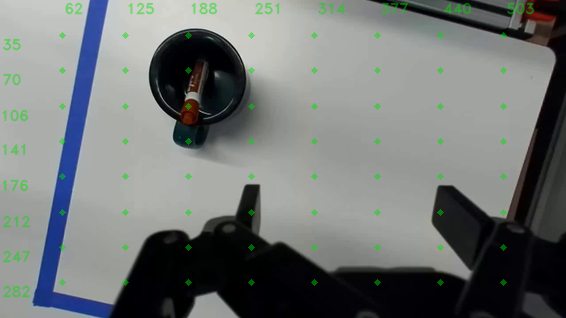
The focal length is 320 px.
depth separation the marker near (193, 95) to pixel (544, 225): 10.9 centimeters
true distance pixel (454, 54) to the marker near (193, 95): 34.5 centimeters
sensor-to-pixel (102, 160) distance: 44.8 centimeters
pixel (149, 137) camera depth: 44.6 centimeters
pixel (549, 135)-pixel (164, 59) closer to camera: pixel (164, 59)
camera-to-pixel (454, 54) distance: 43.7 centimeters
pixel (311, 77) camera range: 43.9 centimeters
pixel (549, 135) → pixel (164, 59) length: 51.2 centimeters
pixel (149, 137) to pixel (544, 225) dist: 57.1 centimeters
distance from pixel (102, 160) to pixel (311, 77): 30.9 centimeters
